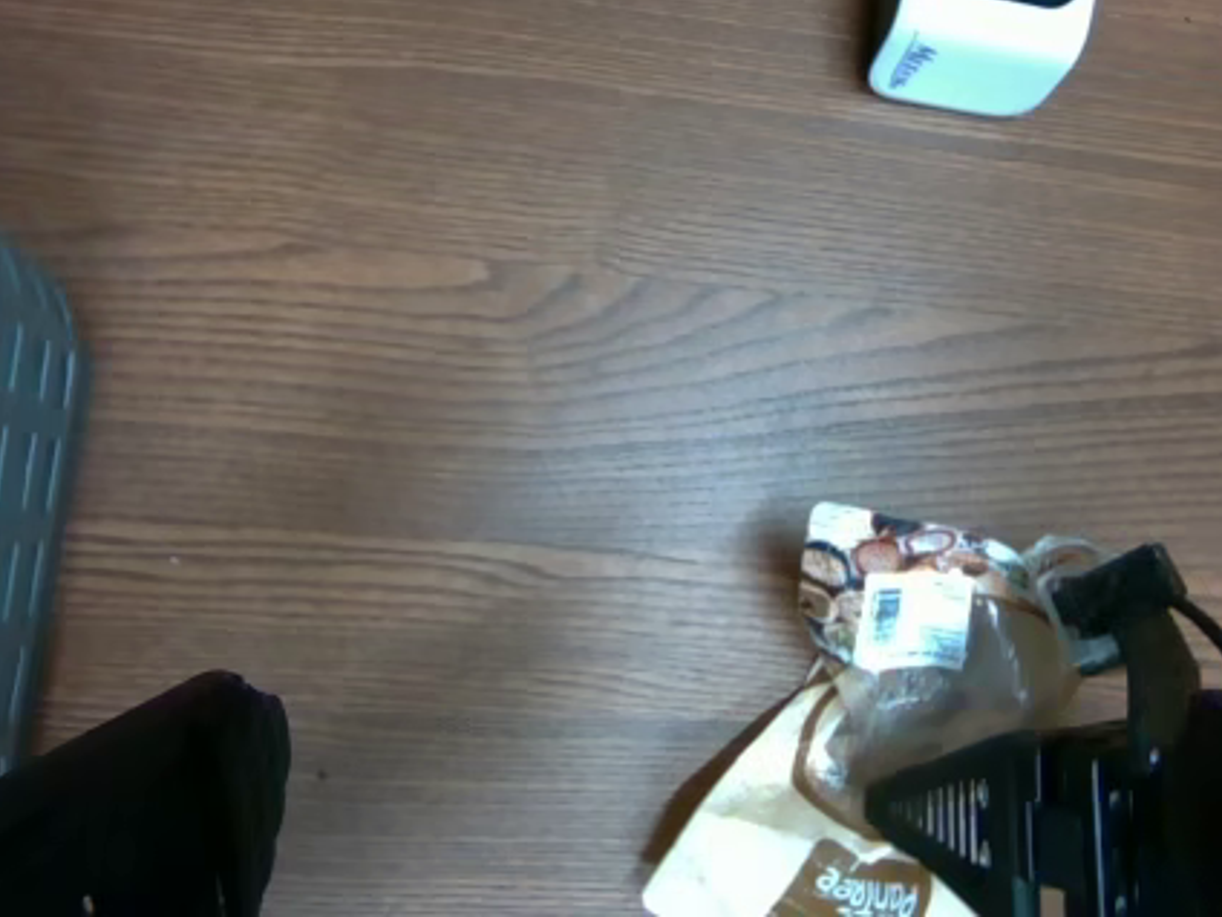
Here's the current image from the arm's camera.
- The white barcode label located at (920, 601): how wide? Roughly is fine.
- 46 mm
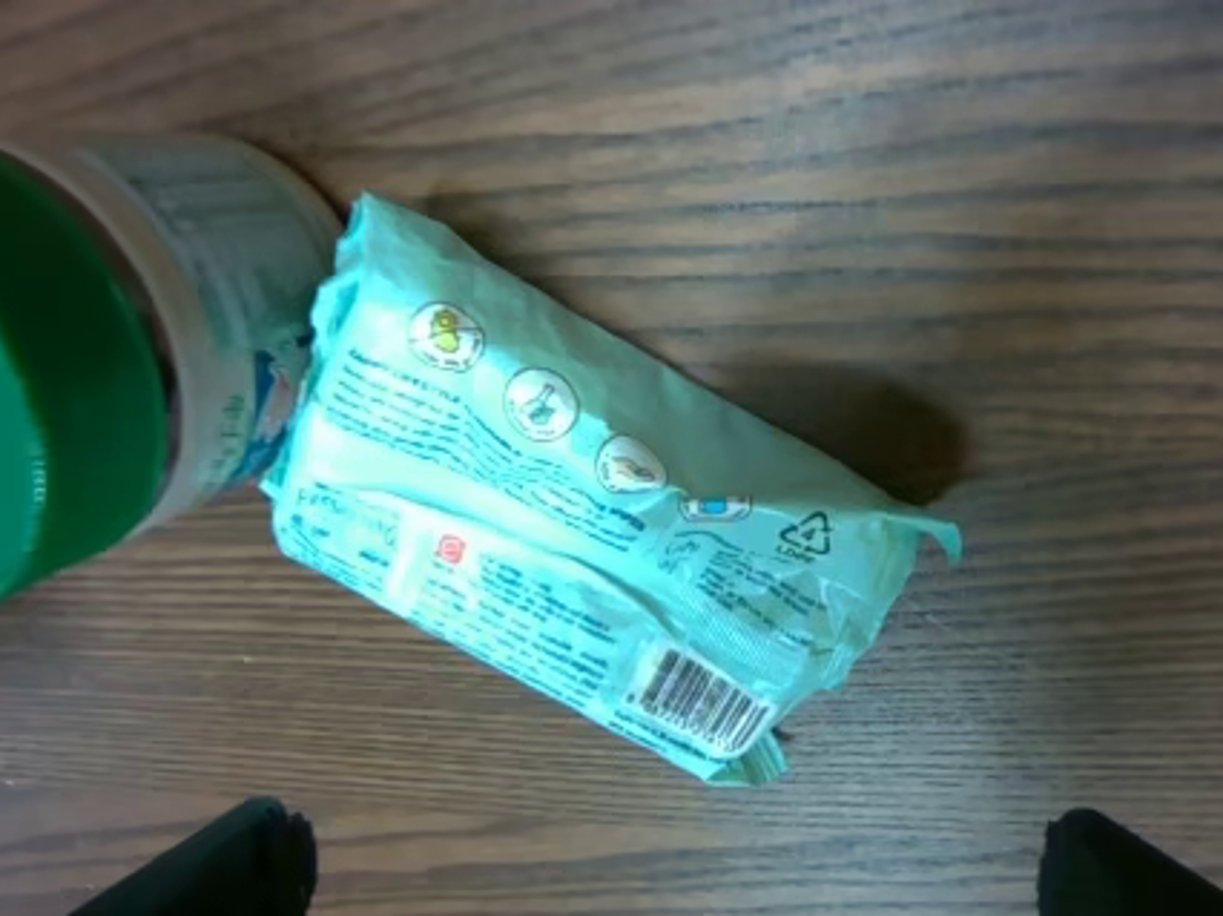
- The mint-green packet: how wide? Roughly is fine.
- 68 mm
